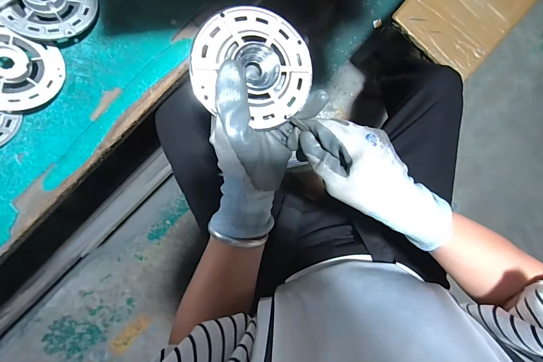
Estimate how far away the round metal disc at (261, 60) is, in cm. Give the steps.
Edges: (188, 68), (312, 68)
Actual size ≈ 11.3 cm
Size in pixels = 312 - 188 = 124 px
Focal length ≈ 300 px
Distance = focal length · actual size / size in pixels = 300 · 11.3 / 124 = 27.3 cm
